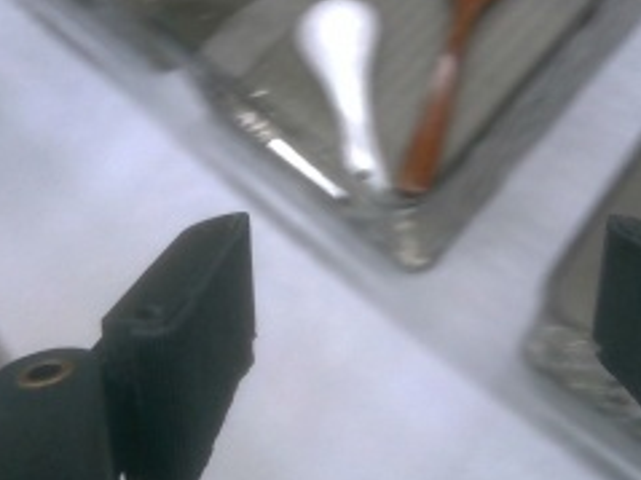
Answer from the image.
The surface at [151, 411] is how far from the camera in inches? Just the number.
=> 2.8
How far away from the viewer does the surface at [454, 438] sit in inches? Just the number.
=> 9.2
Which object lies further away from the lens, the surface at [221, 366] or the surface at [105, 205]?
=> surface at [105, 205]
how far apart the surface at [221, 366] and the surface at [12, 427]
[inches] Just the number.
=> 1.2
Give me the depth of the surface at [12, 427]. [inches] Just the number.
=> 2.4
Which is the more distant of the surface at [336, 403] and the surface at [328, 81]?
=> surface at [328, 81]
